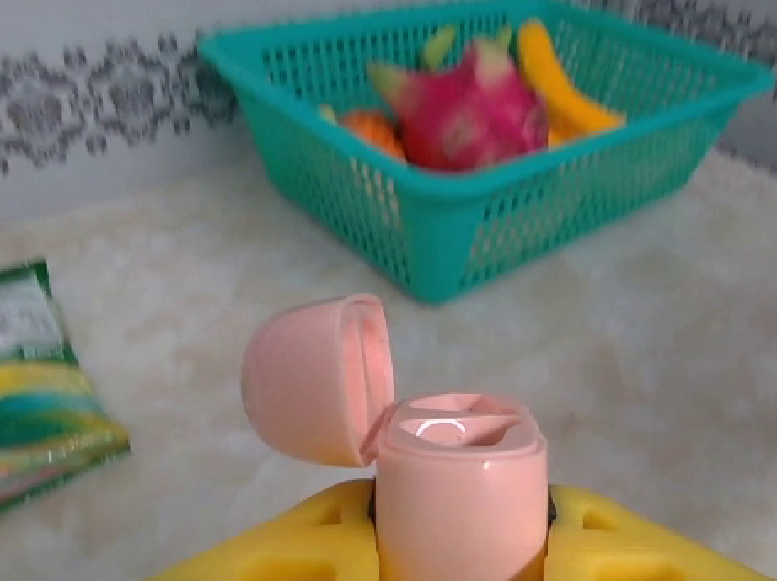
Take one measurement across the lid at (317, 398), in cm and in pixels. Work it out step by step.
Real size ≈ 2.0 cm
Edges: (317, 303), (317, 462)
Apparent size = 462 - 303 = 159 px
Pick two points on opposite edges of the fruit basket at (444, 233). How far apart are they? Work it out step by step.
Real size ≈ 34.0 cm
Edges: (269, 175), (733, 112)
Apparent size = √((733 - 269)² + (175 - 112)²) = 468 px
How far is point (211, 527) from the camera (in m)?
0.270
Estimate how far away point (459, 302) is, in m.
0.406
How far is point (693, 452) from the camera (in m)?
0.326
